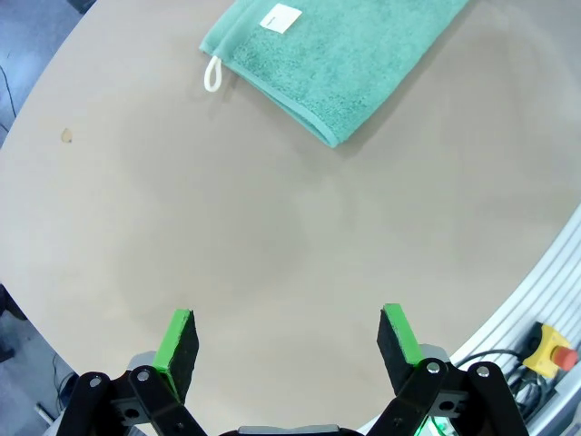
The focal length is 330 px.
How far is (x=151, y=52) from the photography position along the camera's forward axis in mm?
292

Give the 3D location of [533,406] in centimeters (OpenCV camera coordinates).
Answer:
(49.1, 36.7, 45.6)

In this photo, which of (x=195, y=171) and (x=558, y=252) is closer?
(x=195, y=171)

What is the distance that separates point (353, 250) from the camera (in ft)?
1.03

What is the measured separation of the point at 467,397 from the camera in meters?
0.09

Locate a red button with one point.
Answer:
(565, 358)

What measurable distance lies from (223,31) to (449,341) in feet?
1.34

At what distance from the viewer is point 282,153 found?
0.993ft

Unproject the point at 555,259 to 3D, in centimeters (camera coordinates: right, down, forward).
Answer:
(46.2, 6.2, 43.8)

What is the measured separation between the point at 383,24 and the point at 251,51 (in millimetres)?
133

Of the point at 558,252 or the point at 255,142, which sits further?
the point at 558,252

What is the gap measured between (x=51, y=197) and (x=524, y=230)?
1.794 ft

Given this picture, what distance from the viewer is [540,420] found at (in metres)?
0.43

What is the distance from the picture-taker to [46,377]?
4.543 ft

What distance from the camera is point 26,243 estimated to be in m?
0.33

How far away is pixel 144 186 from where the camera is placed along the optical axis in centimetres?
31.4

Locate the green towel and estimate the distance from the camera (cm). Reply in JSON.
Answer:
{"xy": [336, 55], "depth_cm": 28.5}

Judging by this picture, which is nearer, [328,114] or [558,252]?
[328,114]

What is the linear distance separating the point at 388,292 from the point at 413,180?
11.5cm
